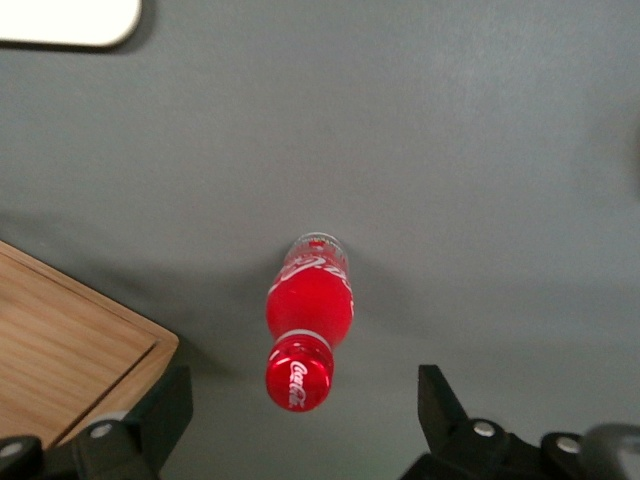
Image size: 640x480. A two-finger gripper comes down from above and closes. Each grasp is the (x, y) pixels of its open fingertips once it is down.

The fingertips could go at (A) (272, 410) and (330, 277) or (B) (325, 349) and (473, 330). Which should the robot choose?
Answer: A

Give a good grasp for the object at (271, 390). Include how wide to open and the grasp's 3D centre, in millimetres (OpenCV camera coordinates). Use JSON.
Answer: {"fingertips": [[249, 342], [356, 353]], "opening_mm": 49, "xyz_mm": [-10, 50, 178]}

